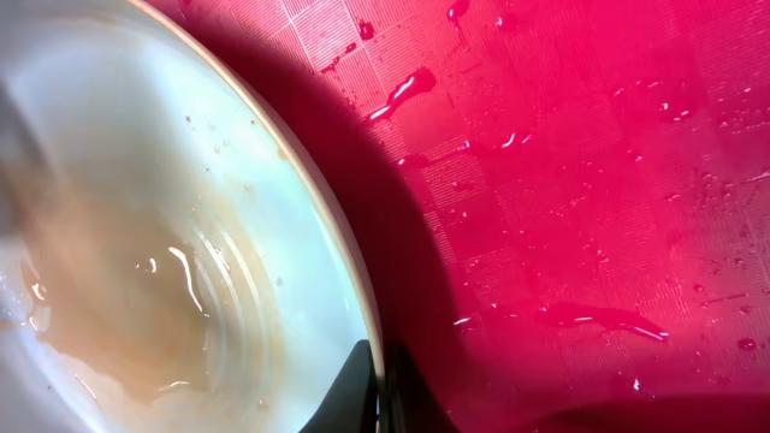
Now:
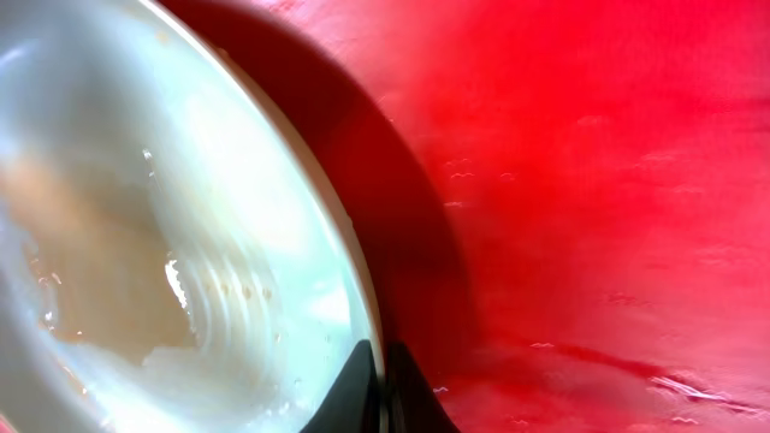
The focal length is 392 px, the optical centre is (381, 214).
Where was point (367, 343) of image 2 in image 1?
on the gripper
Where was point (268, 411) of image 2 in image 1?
out of view
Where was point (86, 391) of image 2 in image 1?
out of view
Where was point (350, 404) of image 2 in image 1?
on the gripper
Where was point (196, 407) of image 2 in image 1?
out of view
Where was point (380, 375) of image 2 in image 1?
on the gripper
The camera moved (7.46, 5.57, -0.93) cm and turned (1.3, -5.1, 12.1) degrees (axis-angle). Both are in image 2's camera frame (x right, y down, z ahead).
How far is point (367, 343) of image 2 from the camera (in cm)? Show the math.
Same point in image 1: it moves with the camera, so can't triangulate
Estimated depth ≈ 8.8 cm
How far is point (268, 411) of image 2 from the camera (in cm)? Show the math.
Same point in image 1: out of view, so can't triangulate
Estimated depth ≈ 11.9 cm
